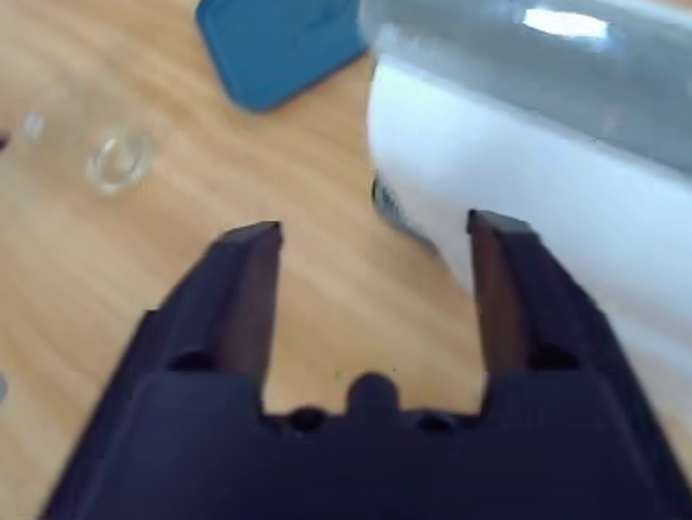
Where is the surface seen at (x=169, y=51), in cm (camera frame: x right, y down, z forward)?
(-17.8, -21.1, 55.1)

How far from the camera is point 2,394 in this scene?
1.583 feet

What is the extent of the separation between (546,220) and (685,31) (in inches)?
2.81

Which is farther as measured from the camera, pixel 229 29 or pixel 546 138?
pixel 229 29

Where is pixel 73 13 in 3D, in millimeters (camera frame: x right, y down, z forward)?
(-308, -279, 622)

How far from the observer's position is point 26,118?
1.937ft

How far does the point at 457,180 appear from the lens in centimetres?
20.0

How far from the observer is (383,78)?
200 millimetres

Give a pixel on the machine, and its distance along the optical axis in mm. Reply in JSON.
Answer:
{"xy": [654, 173], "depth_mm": 153}

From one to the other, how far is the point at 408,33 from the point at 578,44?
0.058 metres

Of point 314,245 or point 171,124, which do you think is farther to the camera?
point 171,124

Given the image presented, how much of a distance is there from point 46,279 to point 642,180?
508mm

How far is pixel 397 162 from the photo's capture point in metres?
0.218

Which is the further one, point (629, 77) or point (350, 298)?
point (350, 298)

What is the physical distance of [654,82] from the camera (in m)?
0.156

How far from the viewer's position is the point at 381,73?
20.0 centimetres

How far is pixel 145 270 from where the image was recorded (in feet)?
1.561

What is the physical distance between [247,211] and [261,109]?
3.71 inches
